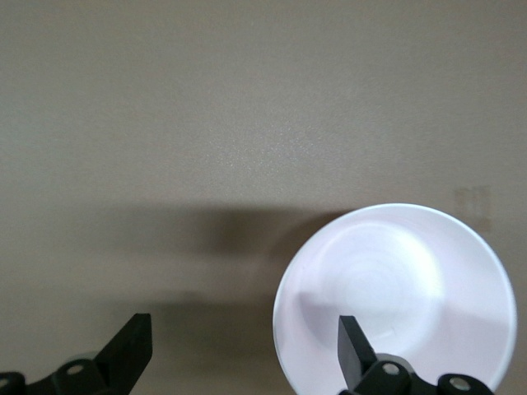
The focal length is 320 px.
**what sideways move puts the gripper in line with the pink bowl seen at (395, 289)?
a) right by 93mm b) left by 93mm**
a) right by 93mm

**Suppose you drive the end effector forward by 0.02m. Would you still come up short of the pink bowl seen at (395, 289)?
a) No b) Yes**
b) Yes

